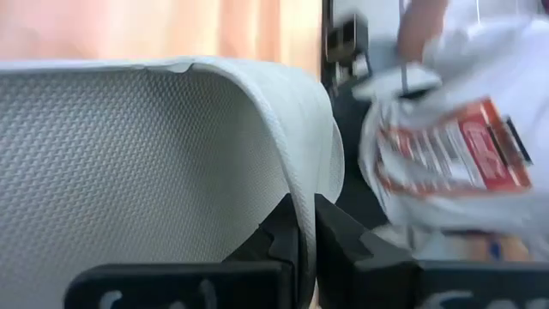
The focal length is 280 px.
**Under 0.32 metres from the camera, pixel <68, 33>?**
Yes

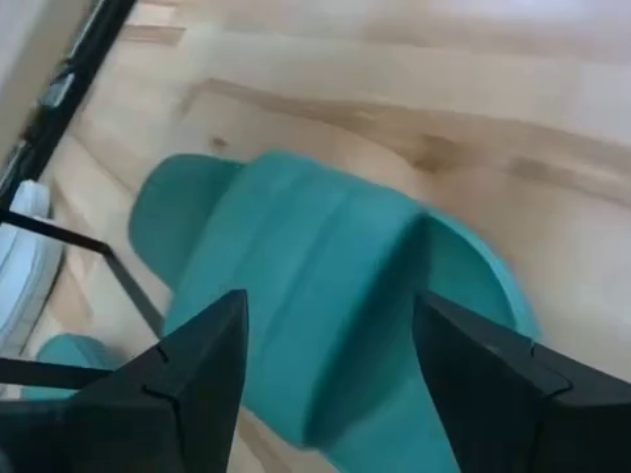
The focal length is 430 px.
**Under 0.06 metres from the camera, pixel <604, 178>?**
No

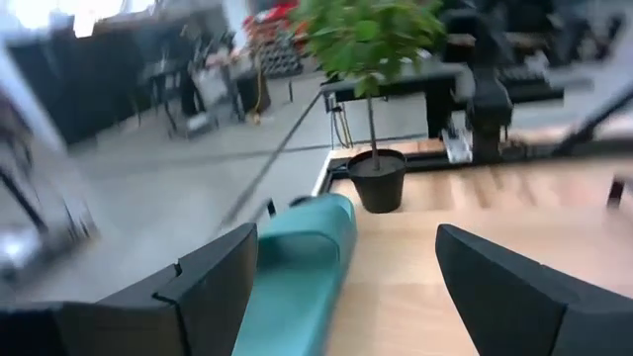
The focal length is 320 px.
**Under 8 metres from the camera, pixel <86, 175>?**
Yes

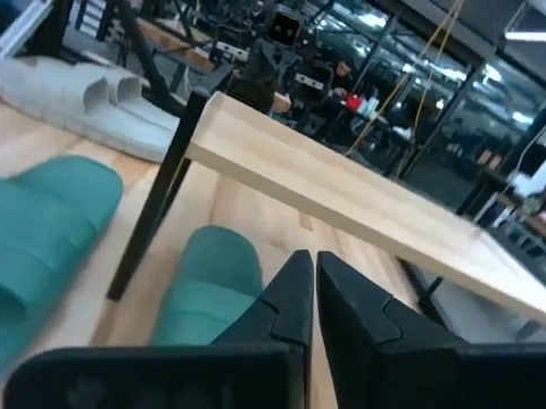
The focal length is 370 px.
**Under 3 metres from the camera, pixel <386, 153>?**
No

